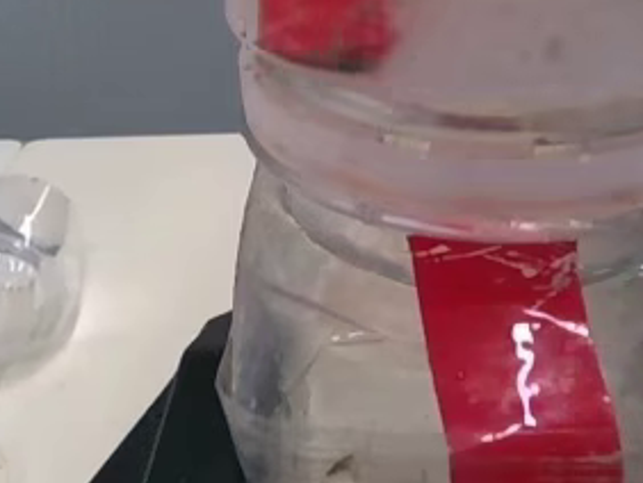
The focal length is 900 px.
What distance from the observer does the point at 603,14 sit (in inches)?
2.15

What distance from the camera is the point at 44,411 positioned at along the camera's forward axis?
14.84 inches

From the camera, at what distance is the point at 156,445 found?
6.8 cm

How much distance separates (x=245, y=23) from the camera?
2.46 inches

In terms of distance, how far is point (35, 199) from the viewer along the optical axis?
40.8 cm

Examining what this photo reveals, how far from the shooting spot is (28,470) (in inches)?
13.72

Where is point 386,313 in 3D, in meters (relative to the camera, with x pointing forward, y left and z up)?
(0.062, -0.005, -0.005)

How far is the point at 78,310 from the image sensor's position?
42.9cm

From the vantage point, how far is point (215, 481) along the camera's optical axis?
0.213 ft

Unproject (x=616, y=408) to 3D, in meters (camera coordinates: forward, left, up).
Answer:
(0.058, -0.019, -0.011)

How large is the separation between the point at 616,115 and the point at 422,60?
0.013m

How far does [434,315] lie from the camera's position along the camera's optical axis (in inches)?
2.39

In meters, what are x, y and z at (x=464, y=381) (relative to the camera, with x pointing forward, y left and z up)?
(0.059, -0.009, -0.009)

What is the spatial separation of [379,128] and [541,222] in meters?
0.012
